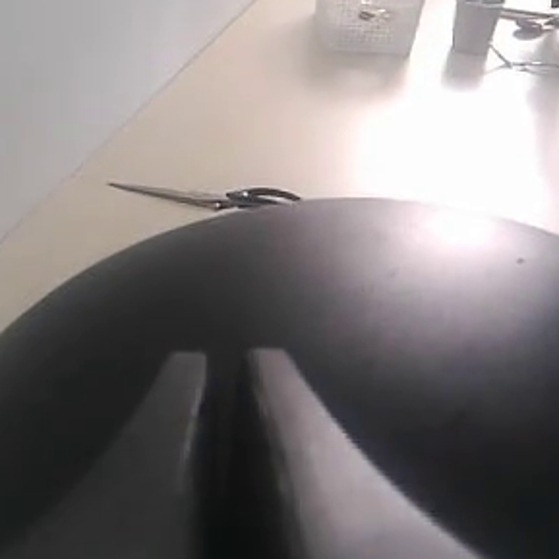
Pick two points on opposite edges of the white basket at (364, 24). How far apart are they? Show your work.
Actual span ≈ 13.5 cm
Edge pixels: (317, 2), (421, 9)
Apparent span = sqrt((421 - 317)^2 + (9 - 2)^2) = 104 px
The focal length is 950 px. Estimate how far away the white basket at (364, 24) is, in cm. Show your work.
Distance from the camera = focal length * actual span / apparent span = 950 * 13.5 / 104 = 123.3 cm
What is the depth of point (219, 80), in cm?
113.6
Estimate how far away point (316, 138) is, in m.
1.015
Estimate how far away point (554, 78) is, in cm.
119.1
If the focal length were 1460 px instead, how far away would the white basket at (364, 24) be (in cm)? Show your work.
Distance from the camera = focal length * actual span / apparent span = 1460 * 13.5 / 104 = 189.5 cm
